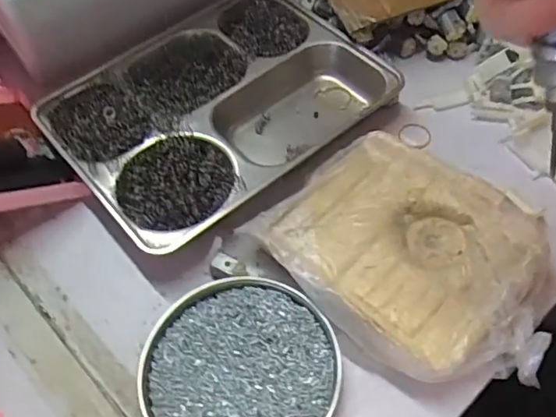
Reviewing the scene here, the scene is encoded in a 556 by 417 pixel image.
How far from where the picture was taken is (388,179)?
463mm

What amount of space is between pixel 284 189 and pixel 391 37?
23.2 cm

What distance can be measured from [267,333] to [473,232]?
0.583 ft

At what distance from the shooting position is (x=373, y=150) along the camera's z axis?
0.471 meters

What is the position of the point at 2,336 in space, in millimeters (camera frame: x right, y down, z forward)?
(-208, 97, 421)

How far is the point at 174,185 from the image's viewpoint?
1.522ft

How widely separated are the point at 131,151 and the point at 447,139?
0.287 m

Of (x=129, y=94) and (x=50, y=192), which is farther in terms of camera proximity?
(x=129, y=94)

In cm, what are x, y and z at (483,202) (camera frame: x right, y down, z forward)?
(15.9, -0.5, 42.7)

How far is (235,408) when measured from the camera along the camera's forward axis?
14.25 inches

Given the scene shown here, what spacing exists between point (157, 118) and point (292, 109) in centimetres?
13.2

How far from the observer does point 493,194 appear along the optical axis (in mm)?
424

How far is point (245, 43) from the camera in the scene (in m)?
0.557

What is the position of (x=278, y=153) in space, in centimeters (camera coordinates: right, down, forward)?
(0.0, -5.1, 52.2)

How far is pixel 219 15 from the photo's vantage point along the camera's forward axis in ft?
1.895

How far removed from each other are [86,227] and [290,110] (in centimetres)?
22.0

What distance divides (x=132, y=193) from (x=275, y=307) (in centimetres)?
15.5

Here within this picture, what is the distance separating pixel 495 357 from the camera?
37.1 centimetres

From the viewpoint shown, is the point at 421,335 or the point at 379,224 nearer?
the point at 421,335

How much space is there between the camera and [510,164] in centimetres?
49.4

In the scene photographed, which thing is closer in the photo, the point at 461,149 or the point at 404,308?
the point at 404,308

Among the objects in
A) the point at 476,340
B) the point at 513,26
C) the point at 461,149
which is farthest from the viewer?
the point at 461,149

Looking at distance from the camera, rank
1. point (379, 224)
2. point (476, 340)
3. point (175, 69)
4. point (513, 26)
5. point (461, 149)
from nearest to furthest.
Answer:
1. point (513, 26)
2. point (476, 340)
3. point (379, 224)
4. point (461, 149)
5. point (175, 69)
